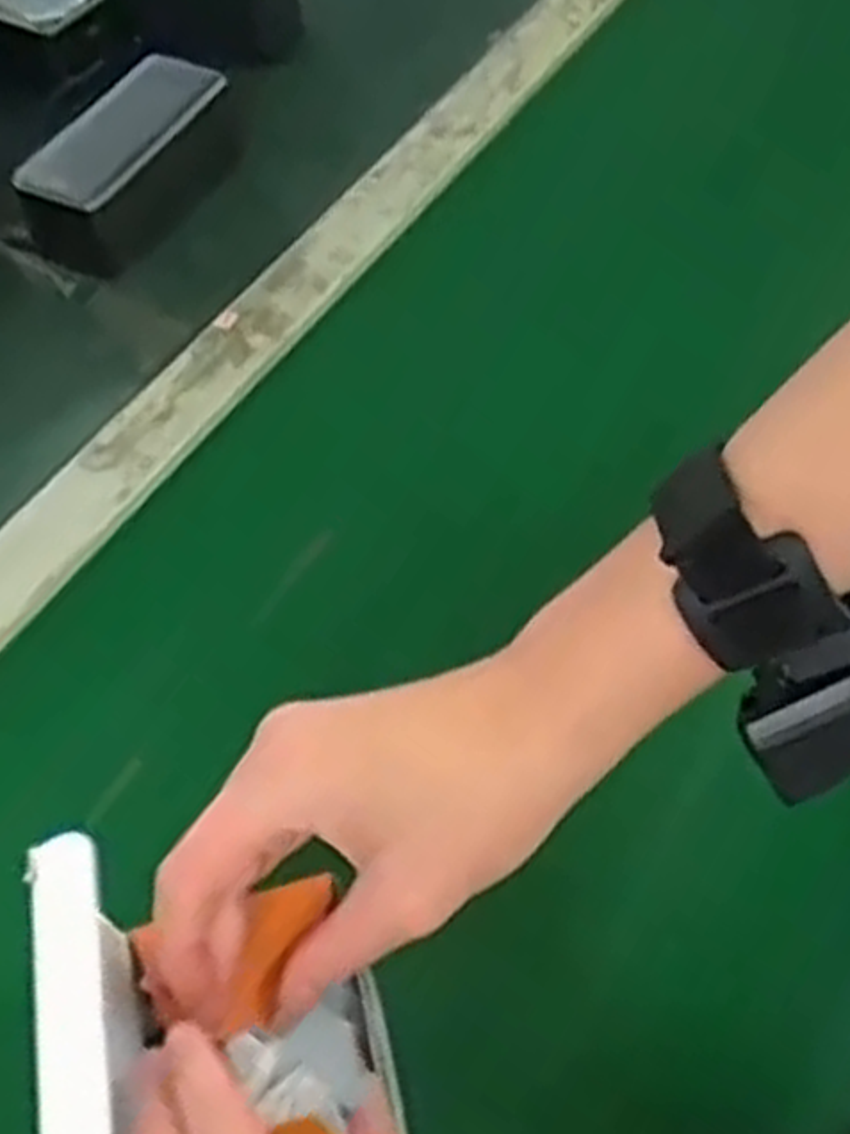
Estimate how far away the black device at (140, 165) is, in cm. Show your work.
Endpoints: (38, 245), (229, 80)
True size ≈ 13.9 cm
Size in pixels = √((229 − 38)² + (245 − 80)²) = 252 px
Focal length ≈ 1320 px
Depth = focal length × true size ÷ size in pixels = 1320 × 13.9 ÷ 252 = 72.8 cm
